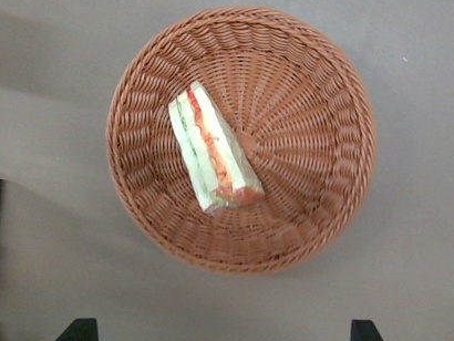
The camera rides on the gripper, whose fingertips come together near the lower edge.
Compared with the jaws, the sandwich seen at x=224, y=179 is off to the left.
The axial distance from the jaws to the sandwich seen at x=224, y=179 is 10 in.
